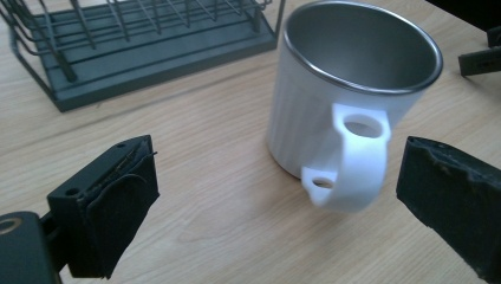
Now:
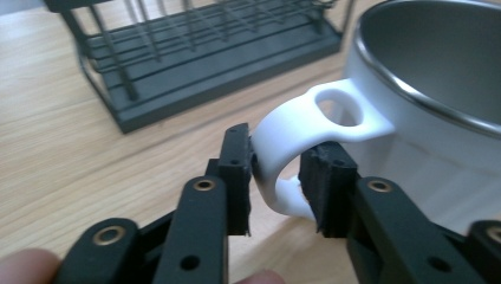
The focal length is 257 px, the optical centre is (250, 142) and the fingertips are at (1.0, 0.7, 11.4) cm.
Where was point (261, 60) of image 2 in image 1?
[199, 52]
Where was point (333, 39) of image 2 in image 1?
[268, 37]
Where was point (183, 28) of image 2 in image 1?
[125, 17]
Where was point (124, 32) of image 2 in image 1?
[65, 16]
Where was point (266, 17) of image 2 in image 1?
[203, 13]
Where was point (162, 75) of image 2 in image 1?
[102, 59]
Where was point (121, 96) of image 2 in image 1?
[59, 77]
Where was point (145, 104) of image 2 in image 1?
[84, 86]
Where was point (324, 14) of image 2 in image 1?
[260, 14]
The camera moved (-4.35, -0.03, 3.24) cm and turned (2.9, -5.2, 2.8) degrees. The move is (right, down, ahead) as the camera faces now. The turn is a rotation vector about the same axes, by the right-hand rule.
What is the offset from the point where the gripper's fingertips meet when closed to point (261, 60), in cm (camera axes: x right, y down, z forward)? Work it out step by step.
Same point in image 1: (199, 52)
Lens distortion: small
Without the rotation = (199, 52) rotated by (-2.9, 5.2, -2.8) degrees = (220, 69)
Disparity in x = 220 - 261 = -41 px
Pixels from centre = 220 - 250 = -30 px
Depth = (focal length · move right - pixels from centre · move ahead) / disparity = (257 · (-4.35) - (-30) · 3.24) / (-41) = (-1117.95 - (-97.2)) / (-41) = -1020.75 / (-41) = 24.9 cm
Right of the camera = (x - centre x) · depth / focal length = (261 - 250) · 24.9 / 257 = 1.1 cm
Down from the camera = (y - centre y) · depth / focal length = (60 - 142) · 24.9 / 257 = -7.9 cm
Offset = (right, down, depth) - fingertips = (1.1, -7.9, 24.9) - (1.0, 0.7, 11.4) = (0.1, -8.6, 13.5) cm
Between the fingers? no
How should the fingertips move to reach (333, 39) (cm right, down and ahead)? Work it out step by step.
Same point in image 1: (268, 37)
Lens distortion: small
Without the rotation = (268, 37) rotated by (-2.9, 5.2, -2.8) degrees = (286, 50)
Disparity in x = 286 - 333 = -47 px
Pixels from centre = 286 - 250 = 36 px
Depth = (focal length · move right - pixels from centre · move ahead) / disparity = (257 · (-4.35) - 36 · 3.24) / (-47) = (-1117.95 - 116.64) / (-47) = -1234.59 / (-47) = 26.3 cm
Right of the camera = (x - centre x) · depth / focal length = (333 - 250) · 26.3 / 257 = 8.5 cm
Down from the camera = (y - centre y) · depth / focal length = (39 - 142) · 26.3 / 257 = -10.5 cm
Offset = (right, down, depth) - fingertips = (8.5, -10.5, 26.3) - (1.0, 0.7, 11.4) = (7.5, -11.2, 14.9) cm
Between the fingers? no
